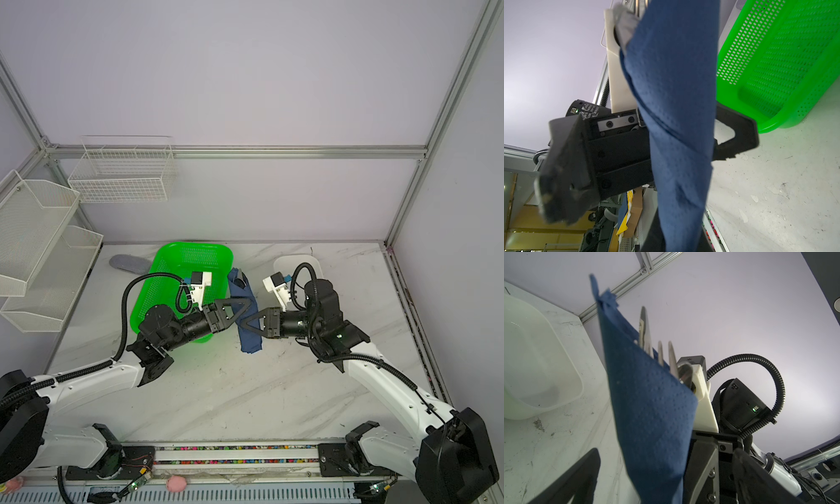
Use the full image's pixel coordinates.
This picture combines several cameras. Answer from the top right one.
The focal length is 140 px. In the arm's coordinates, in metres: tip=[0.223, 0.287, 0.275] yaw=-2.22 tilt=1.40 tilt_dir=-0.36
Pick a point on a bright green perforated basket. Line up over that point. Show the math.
Bright green perforated basket: pixel (792, 65)
Where the gripper would land: (839, 234)
Gap right in the image ≈ 0.100 m, after correcting for the viewing angle (in raw pixels, the point is left of the landing spot)
Gap up in the image ≈ 0.265 m
Image right, in the arm's axes = (cos(yaw), sin(yaw)) = (cos(-2.22), sin(-2.22)) = (-0.605, -0.797)
Image up, in the arm's axes = (-sin(yaw), cos(yaw)) = (0.797, -0.605)
Move = gap right * image right + gap up * image up = 0.100 * (-0.605, -0.797) + 0.265 * (0.797, -0.605) = (0.151, -0.240) m
Target = tip + move = (0.223, 0.287) + (0.151, -0.240) = (0.374, 0.047) m
Distance to move = sqrt(0.151^2 + (-0.240)^2) = 0.284 m
Lined up to begin with (within 0.02 m)? 0.284 >= 0.02, so no
